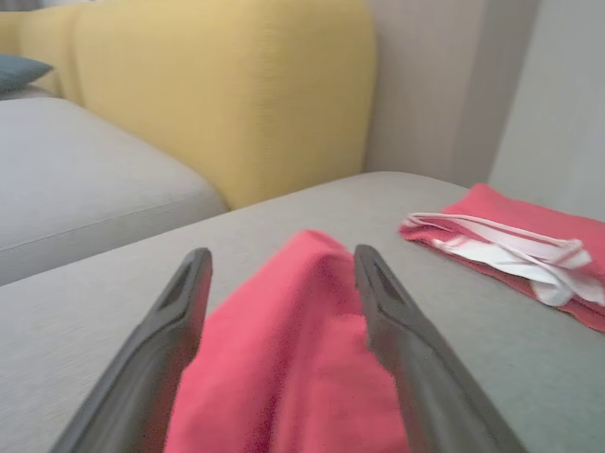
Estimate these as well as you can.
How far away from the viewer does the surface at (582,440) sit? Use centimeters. Around 23.3 cm.
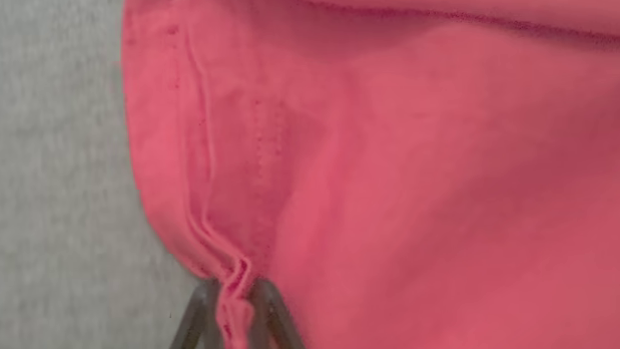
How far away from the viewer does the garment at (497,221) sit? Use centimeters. Around 11.1 cm.
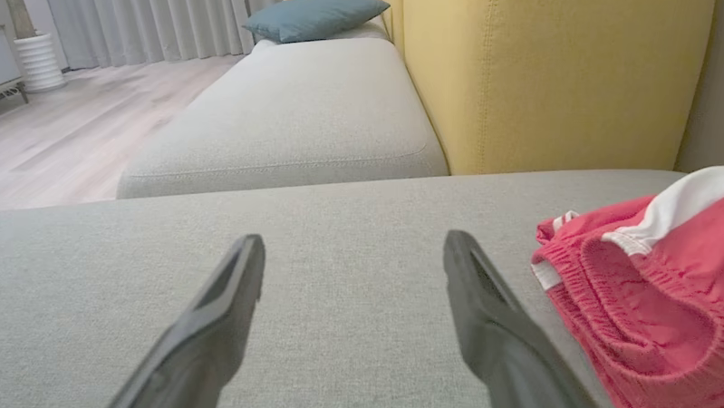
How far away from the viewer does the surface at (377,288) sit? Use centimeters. Around 34.4 cm.
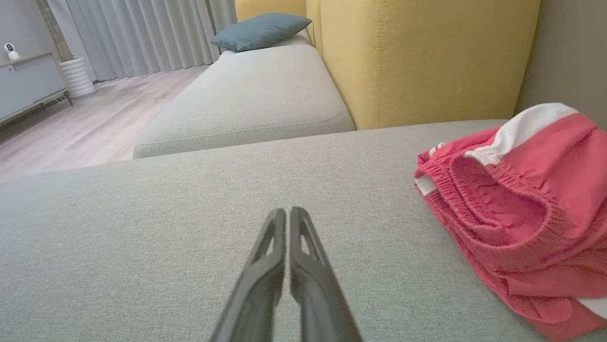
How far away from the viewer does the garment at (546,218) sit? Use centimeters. Around 19.3 cm.
